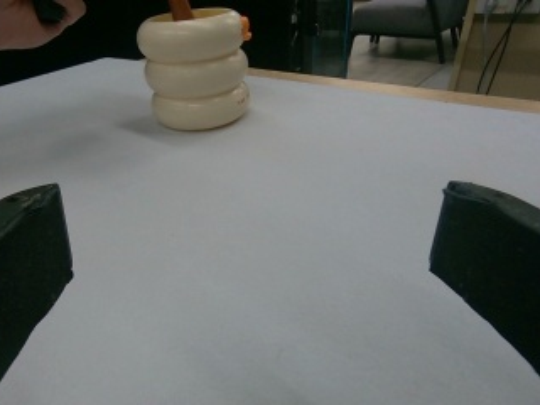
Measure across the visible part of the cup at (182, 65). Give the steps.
Actual span ≈ 9.8 cm
Edges: (145, 64), (248, 67)
Apparent span = √((248 − 145)² + (67 − 64)²) = 103 px
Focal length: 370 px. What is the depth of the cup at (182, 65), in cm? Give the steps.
Depth = focal length × actual span ÷ apparent span = 370 × 9.8 ÷ 103 = 35.2 cm
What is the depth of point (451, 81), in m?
1.361
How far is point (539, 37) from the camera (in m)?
1.125
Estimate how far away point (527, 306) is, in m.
0.067
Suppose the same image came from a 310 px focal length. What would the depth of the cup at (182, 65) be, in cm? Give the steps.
Depth = focal length × actual span ÷ apparent span = 310 × 9.8 ÷ 103 = 29.5 cm
